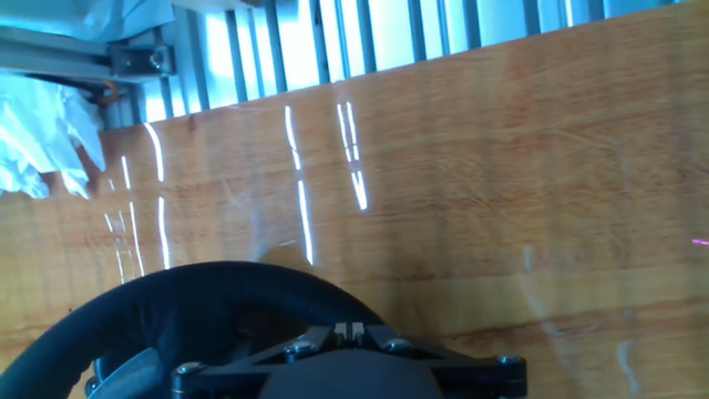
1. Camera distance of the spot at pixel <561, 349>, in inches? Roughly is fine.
14 inches.
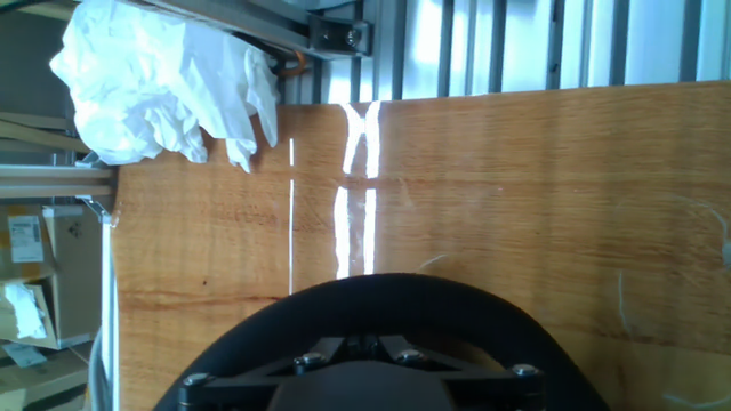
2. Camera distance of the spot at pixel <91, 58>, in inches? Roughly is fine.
18 inches.
